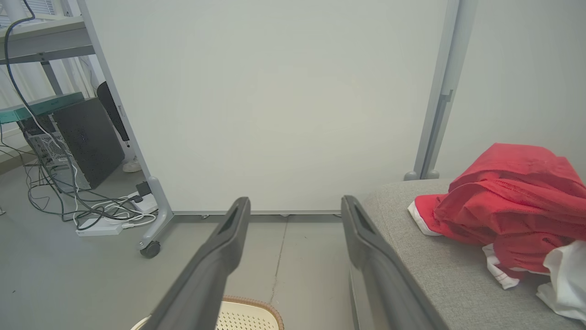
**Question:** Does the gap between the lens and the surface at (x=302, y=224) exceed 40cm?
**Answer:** yes

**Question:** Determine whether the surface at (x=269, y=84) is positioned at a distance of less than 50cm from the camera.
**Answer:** no

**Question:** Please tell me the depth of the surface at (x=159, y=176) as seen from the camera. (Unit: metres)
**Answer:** approx. 0.849m

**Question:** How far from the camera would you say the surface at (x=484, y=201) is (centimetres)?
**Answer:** approx. 24.0cm

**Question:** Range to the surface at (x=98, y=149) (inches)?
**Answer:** approx. 55.6in

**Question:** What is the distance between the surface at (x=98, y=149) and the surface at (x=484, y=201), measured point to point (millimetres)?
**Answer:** approx. 1892mm

